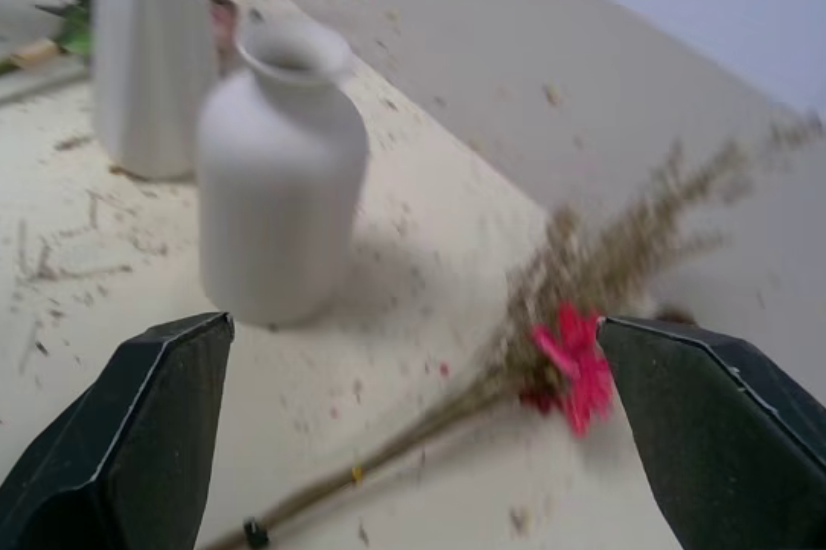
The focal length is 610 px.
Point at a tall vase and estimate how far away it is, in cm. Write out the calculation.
Location: (153, 38)
Endpoints: (93, 43), (214, 43)
Span in the image = 214 - 93 = 121 px
Actual span ≈ 6.3 cm
Distance = focal length × actual span / span in the image = 610 × 6.3 / 121 = 31.8 cm
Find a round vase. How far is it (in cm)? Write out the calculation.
Location: (279, 180)
Endpoints: (195, 166), (368, 166)
Span in the image = 368 - 195 = 173 px
Actual span ≈ 7.5 cm
Distance = focal length × actual span / span in the image = 610 × 7.5 / 173 = 26.4 cm
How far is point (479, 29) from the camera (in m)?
0.604
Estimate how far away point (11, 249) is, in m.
0.312
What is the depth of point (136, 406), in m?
0.067
